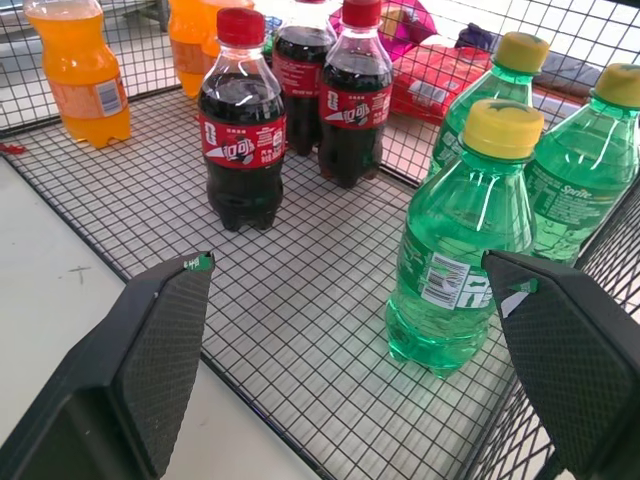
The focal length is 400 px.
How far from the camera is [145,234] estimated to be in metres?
0.315

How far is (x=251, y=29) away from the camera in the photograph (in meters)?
0.245

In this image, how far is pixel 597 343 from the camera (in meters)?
0.062

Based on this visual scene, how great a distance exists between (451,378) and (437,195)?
13.2 cm

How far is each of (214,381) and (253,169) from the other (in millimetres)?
145

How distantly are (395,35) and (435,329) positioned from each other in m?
0.419

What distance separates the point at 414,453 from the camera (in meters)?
0.216

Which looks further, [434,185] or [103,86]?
[103,86]

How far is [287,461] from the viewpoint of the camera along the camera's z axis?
20.5cm

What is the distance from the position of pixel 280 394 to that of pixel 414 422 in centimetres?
8.0

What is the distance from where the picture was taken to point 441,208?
183 millimetres

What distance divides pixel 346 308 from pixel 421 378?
69 mm

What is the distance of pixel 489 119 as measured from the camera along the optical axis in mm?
158

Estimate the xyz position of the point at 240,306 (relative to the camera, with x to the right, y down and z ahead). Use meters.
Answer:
(-0.052, 0.047, 0.275)

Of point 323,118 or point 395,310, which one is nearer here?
point 395,310

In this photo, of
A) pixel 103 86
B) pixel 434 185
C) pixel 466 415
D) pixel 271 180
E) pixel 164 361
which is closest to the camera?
pixel 164 361

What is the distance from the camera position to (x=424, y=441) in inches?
8.70

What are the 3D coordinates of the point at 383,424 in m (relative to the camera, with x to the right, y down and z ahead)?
(0.039, 0.107, 0.226)

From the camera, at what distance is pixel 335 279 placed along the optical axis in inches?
11.94

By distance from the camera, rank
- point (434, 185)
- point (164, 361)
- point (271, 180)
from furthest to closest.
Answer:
point (271, 180) > point (434, 185) > point (164, 361)

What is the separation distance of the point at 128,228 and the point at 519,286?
0.305 m

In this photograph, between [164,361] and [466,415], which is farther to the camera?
[466,415]

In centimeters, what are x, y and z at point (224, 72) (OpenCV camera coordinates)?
(-6.0, -11.0, 25.9)
